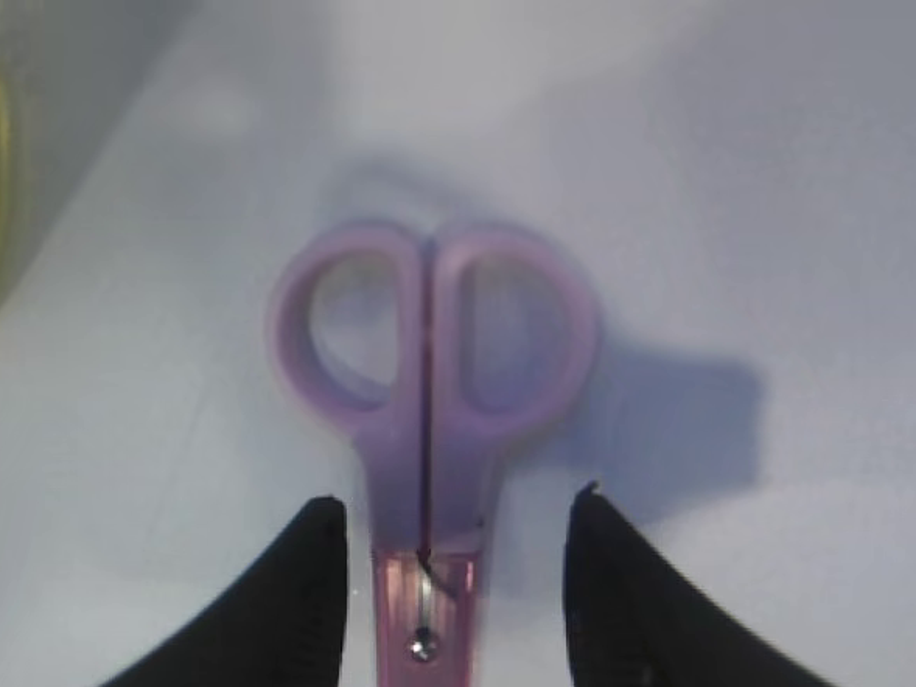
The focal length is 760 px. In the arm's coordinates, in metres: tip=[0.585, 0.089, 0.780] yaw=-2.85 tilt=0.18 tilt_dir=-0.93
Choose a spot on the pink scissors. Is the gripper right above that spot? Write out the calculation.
Pink scissors: at (430, 397)
Spot straight below the gripper: (458, 519)
Offset right in the image ≈ -0.005 m
Offset up in the image ≈ 0.020 m
Image right, in the arm's axes = (cos(yaw), sin(yaw)) = (cos(-2.85), sin(-2.85)) = (-0.958, -0.287)
Image up, in the arm's axes = (-sin(yaw), cos(yaw)) = (0.287, -0.958)
Move = offset right × image right + offset up × image up = -0.005 × (-0.958, -0.287) + 0.020 × (0.287, -0.958) = (0.011, -0.018) m
New position = tip + move = (0.585, 0.089) + (0.011, -0.018) = (0.596, 0.071) m
Distance to move = √(0.011² + (-0.018)²) = 0.021 m
Lined up (within 0.02 m)? 0.021 ≥ 0.02, so no
